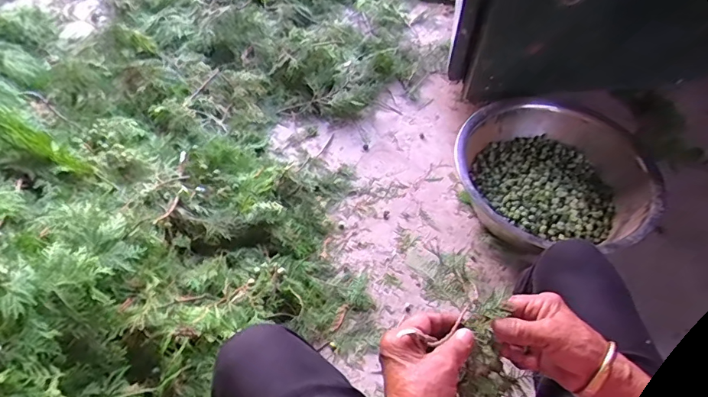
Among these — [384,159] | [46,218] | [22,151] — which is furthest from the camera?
[384,159]

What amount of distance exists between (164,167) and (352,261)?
18.04 inches

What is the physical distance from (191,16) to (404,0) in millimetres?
667

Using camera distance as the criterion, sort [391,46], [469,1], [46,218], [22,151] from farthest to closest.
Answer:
1. [391,46]
2. [469,1]
3. [22,151]
4. [46,218]

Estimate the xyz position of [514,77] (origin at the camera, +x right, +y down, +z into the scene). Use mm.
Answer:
(423, -318, 1213)

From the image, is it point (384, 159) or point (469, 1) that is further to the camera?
point (384, 159)

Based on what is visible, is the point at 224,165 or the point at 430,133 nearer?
the point at 224,165

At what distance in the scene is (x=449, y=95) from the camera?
1.343 m

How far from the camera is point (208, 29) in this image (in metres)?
1.290

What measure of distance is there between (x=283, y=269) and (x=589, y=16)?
2.957 ft

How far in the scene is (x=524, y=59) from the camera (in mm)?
1165

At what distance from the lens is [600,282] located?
557 mm

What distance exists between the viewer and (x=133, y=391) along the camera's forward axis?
2.209 ft

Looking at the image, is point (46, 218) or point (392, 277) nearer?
point (46, 218)

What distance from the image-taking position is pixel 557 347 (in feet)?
1.409

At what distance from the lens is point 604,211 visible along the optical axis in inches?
43.62

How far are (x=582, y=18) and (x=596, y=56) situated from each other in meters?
0.167

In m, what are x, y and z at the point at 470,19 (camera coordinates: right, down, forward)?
(0.278, -0.427, 1.099)

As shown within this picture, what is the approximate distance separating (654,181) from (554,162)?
22.2 centimetres

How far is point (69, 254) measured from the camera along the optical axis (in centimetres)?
64.0

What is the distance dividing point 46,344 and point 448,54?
3.902 ft

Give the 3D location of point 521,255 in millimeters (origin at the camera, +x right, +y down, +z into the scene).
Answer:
(388, 132, 1068)

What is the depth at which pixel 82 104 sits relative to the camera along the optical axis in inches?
46.46
